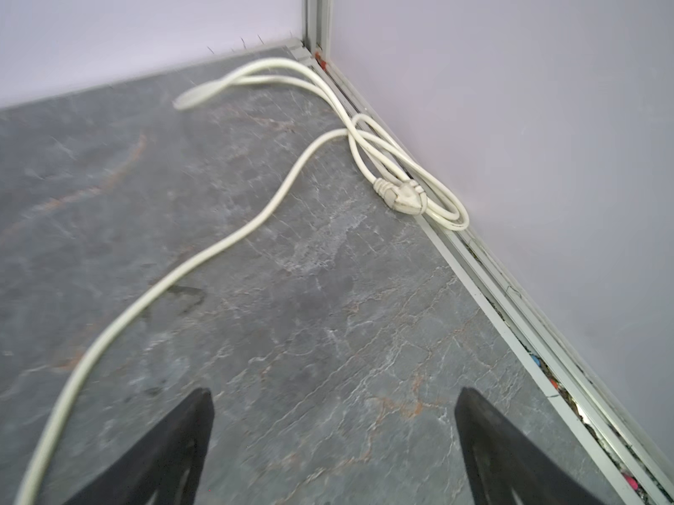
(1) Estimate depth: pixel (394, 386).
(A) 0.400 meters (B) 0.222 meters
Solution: B
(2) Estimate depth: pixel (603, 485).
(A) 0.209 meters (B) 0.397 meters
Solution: A
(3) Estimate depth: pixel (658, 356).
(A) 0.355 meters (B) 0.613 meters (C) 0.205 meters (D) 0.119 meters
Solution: C
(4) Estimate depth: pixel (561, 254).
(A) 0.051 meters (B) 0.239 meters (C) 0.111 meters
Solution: B
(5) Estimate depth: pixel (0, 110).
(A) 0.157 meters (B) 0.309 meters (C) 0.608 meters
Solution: B
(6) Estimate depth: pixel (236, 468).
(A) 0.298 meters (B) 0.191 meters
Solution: B
